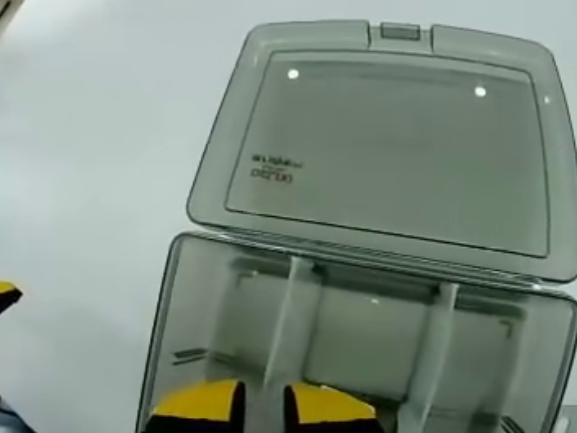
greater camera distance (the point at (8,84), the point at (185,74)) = point at (8,84)
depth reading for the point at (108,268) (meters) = 0.199
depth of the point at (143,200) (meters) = 0.202
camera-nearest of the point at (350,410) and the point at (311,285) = point at (350,410)
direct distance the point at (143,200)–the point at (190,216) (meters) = 0.080
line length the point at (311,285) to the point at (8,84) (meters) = 0.491
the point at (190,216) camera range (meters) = 0.140
